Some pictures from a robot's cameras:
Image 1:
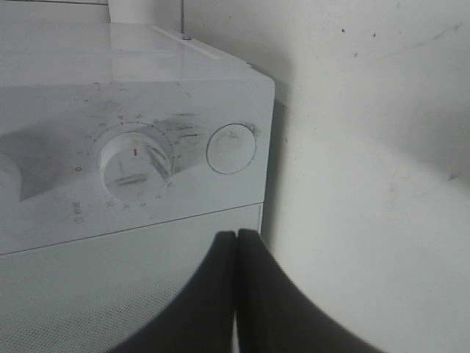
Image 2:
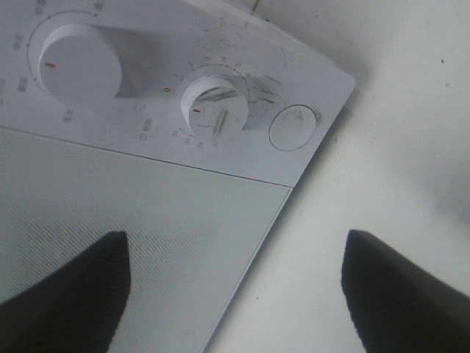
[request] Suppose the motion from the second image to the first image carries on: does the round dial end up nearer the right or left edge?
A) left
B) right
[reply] A) left
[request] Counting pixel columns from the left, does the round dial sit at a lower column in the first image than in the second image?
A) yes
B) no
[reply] A) yes
